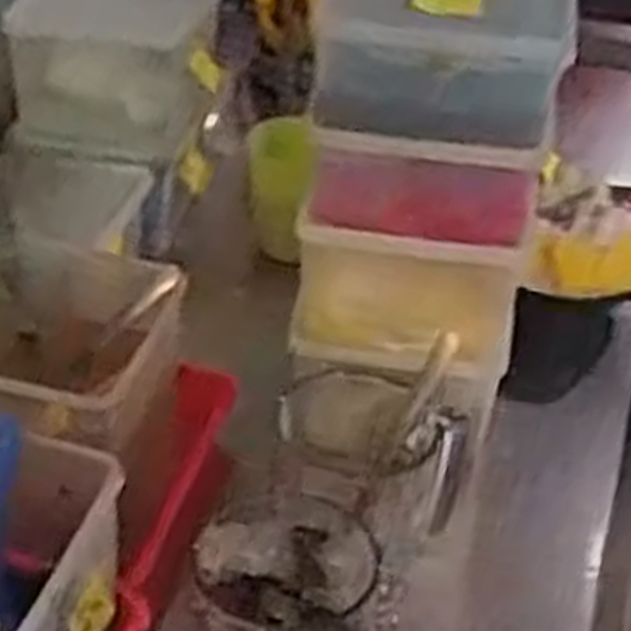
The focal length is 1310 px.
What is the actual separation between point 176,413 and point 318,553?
0.297m

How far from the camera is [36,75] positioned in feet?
3.396

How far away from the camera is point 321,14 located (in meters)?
0.703

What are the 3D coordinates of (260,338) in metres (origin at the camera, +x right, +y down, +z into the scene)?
(-0.048, 0.020, 1.139)

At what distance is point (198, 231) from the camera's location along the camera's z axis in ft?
3.478

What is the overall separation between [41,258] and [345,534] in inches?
11.11

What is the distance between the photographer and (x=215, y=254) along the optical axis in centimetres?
108.1

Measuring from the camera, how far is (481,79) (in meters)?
0.727

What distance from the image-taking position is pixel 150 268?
2.604ft

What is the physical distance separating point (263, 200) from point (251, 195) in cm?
1.0

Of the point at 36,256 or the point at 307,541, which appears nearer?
the point at 307,541

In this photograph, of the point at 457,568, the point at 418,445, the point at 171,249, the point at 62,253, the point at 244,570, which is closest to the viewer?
the point at 244,570

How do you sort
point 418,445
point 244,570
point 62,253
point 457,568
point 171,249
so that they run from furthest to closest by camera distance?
1. point 171,249
2. point 457,568
3. point 62,253
4. point 418,445
5. point 244,570

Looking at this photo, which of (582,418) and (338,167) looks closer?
(338,167)

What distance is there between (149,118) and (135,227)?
0.562 ft

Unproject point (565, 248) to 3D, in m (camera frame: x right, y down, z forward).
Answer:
(0.182, -0.048, 0.979)

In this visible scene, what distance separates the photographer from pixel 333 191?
0.771m

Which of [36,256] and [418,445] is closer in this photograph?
[418,445]

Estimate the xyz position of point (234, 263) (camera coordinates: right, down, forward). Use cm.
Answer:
(-6.7, -4.3, 108.9)

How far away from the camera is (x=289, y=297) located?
3.649 ft

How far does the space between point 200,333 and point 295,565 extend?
0.540 m

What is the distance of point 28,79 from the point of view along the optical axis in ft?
3.411

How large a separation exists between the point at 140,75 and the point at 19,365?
34.9cm
